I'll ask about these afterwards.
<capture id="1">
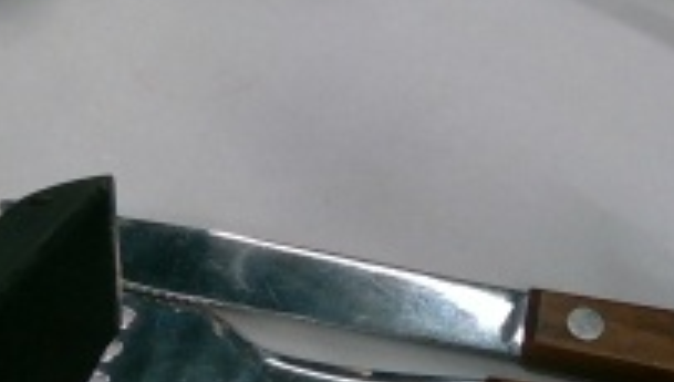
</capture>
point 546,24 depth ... 17.5 cm
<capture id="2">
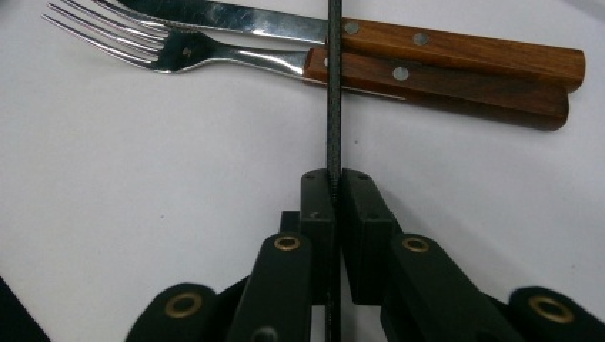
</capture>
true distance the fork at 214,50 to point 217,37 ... 1.0 cm
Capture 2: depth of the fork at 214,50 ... 13.0 cm
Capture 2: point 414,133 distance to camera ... 11.8 cm
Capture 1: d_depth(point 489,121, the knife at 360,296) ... 2.5 cm
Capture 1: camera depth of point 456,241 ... 14.3 cm
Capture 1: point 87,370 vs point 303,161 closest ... Point 87,370
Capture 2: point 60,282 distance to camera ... 10.8 cm
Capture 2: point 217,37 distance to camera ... 13.6 cm
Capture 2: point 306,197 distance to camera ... 8.2 cm
